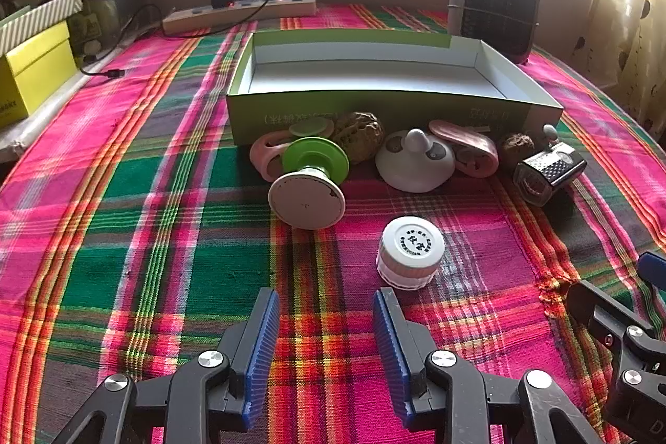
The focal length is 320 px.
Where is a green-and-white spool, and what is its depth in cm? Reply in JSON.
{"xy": [308, 186], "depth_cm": 13.5}
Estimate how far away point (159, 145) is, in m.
0.204
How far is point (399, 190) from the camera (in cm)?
17.4
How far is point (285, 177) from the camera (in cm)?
13.3
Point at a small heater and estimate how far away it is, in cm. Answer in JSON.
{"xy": [494, 6], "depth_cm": 28.7}
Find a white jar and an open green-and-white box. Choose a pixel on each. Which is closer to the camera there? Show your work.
White jar: pixel (411, 252), depth ≈ 12.4 cm
Open green-and-white box: pixel (379, 110), depth ≈ 18.3 cm
Depths: 12.4 < 18.3
Closer: white jar
